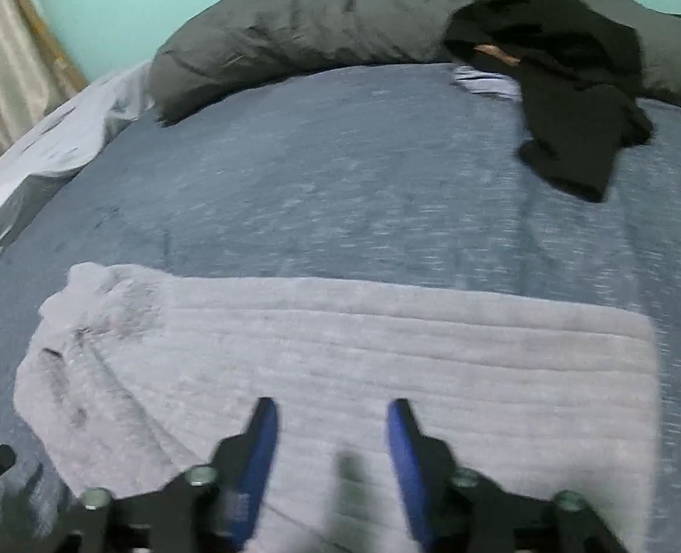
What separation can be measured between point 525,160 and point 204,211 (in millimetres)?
360

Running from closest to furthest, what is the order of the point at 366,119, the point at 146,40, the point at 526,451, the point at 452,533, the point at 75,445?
the point at 452,533
the point at 526,451
the point at 75,445
the point at 366,119
the point at 146,40

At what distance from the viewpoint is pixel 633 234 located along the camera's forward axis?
0.23 m

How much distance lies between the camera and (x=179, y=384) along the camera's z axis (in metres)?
0.22

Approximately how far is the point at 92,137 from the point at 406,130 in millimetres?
901

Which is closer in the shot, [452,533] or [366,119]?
[452,533]

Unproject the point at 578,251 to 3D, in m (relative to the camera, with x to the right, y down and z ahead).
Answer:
(0.186, -0.024, 0.238)

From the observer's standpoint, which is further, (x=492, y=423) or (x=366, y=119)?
(x=366, y=119)

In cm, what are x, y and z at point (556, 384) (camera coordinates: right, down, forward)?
(10.5, 4.9, 14.6)

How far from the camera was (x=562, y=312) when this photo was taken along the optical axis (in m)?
0.16

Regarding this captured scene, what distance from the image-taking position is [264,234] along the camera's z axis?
335mm

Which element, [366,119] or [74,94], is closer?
[366,119]

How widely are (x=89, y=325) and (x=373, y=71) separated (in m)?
0.59

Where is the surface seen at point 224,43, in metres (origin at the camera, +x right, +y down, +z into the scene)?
(-0.232, -0.493, 0.609)

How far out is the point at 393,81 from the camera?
1.749ft

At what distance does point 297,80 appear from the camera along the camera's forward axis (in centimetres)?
63.4

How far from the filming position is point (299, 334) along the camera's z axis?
0.21m

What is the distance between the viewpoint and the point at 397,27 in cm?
53.5

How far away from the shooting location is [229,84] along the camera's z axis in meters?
0.68

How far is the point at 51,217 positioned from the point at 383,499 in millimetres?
837

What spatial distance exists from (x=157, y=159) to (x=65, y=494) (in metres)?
0.58

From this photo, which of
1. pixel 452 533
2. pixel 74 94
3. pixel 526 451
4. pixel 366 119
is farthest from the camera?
pixel 74 94

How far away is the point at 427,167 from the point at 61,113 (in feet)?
4.50
